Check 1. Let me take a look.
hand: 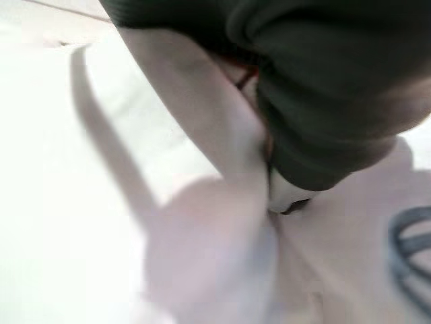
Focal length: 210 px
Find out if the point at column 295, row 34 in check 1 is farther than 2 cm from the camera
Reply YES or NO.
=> YES
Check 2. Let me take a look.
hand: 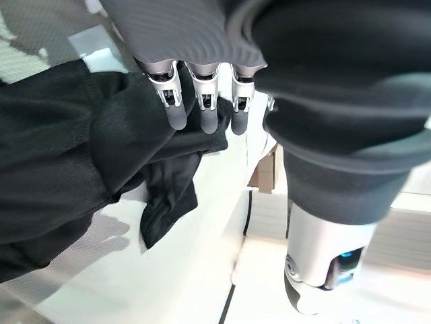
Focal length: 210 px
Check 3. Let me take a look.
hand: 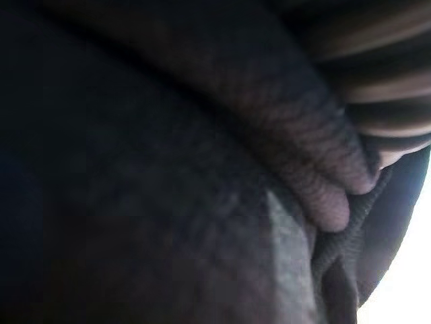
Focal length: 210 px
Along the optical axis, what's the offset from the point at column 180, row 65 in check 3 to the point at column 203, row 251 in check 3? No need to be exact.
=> About -3 cm
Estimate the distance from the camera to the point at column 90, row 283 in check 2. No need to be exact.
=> About 27 cm
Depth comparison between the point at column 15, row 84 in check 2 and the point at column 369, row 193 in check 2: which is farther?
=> The point at column 15, row 84 in check 2
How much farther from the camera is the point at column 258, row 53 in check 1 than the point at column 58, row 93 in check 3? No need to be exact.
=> 3 cm
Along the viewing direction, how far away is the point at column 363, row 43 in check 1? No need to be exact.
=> About 4 cm
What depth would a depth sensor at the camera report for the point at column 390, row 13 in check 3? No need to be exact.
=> About 5 cm
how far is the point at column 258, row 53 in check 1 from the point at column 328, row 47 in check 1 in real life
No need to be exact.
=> About 3 cm
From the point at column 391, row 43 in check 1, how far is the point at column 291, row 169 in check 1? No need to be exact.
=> About 4 cm
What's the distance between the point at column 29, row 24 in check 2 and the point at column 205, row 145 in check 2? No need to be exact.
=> About 17 cm
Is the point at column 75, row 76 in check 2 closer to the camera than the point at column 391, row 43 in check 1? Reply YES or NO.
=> NO
